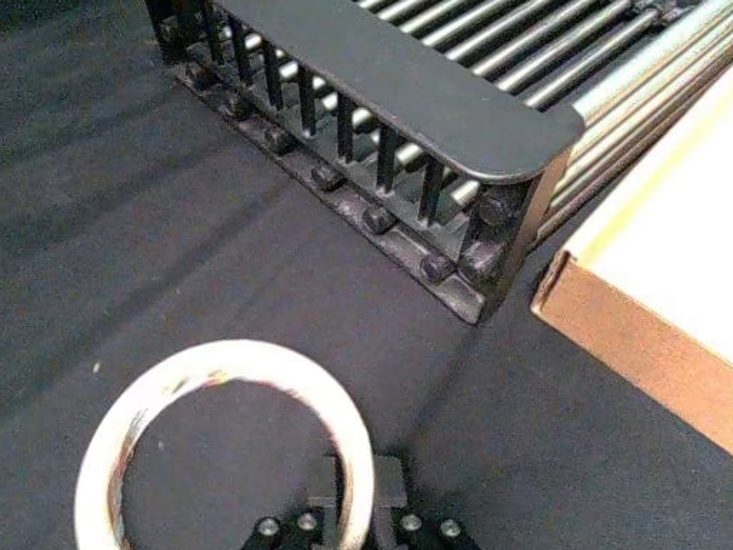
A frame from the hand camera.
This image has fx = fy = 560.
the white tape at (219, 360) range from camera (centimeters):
19.8
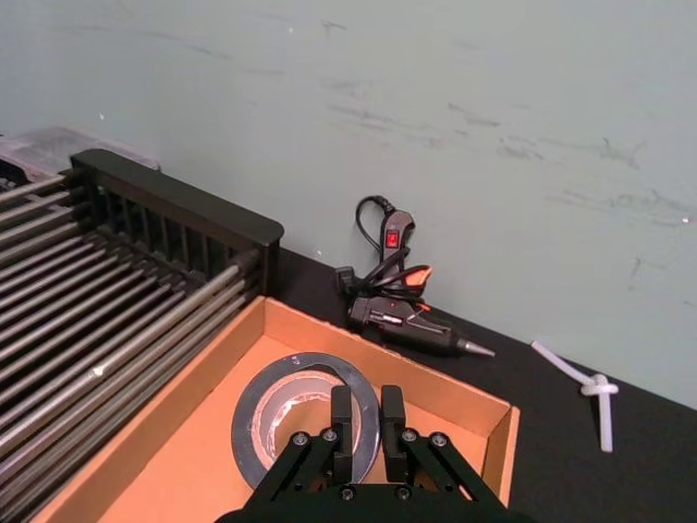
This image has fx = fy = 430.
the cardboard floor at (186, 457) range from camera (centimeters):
26.1
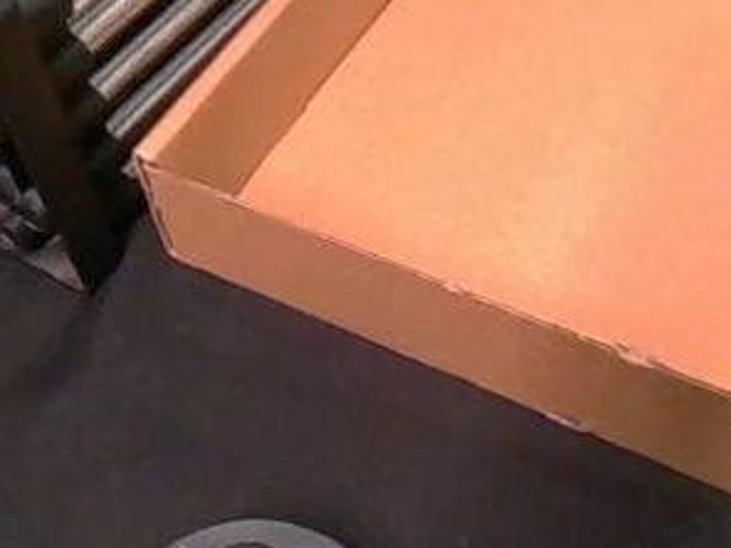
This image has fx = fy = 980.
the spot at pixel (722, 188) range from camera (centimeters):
27.2
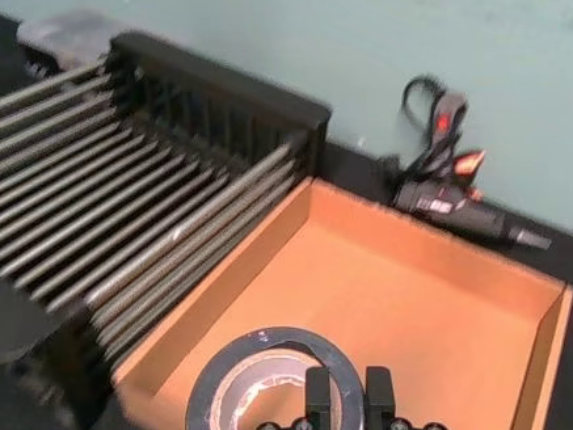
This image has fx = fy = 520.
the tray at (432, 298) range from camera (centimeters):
35.9
